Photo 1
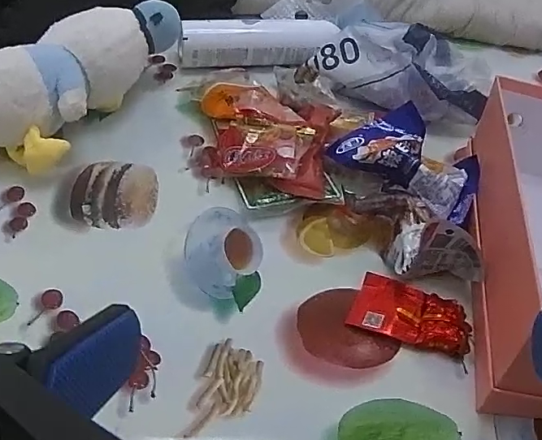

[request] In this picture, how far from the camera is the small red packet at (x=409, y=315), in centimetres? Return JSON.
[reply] {"answer_cm": 50}
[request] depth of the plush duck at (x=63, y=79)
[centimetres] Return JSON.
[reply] {"answer_cm": 56}
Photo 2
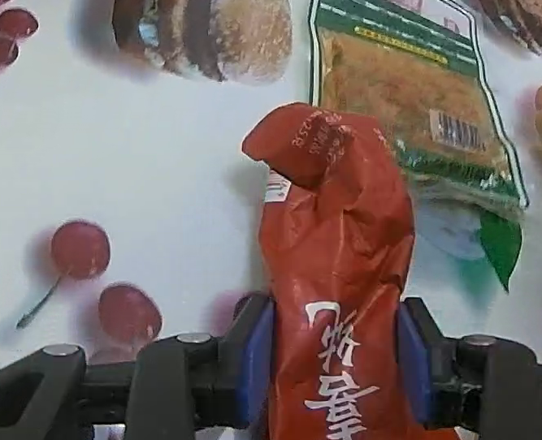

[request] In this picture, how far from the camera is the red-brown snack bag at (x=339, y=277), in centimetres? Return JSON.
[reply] {"answer_cm": 15}
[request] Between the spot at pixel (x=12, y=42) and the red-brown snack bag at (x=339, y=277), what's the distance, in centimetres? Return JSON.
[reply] {"answer_cm": 17}
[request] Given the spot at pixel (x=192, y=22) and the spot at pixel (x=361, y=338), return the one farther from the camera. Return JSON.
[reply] {"answer": "spot at pixel (x=192, y=22)"}
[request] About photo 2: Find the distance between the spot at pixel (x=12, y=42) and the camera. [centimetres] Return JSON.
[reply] {"answer_cm": 23}
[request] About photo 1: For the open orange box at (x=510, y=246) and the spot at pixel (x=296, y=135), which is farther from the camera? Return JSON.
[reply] {"answer": "spot at pixel (x=296, y=135)"}
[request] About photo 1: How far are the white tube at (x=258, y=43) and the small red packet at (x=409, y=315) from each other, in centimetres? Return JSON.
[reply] {"answer_cm": 40}
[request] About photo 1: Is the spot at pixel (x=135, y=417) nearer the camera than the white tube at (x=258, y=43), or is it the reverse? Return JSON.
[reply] {"answer": "spot at pixel (x=135, y=417)"}
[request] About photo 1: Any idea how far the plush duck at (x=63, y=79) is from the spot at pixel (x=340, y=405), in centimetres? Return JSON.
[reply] {"answer_cm": 39}
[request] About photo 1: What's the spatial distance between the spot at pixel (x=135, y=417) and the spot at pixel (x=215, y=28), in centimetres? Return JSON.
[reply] {"answer_cm": 49}
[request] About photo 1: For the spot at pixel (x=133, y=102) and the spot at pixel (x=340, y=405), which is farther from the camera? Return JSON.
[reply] {"answer": "spot at pixel (x=133, y=102)"}
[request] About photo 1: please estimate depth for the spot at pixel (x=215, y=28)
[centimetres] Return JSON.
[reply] {"answer_cm": 72}
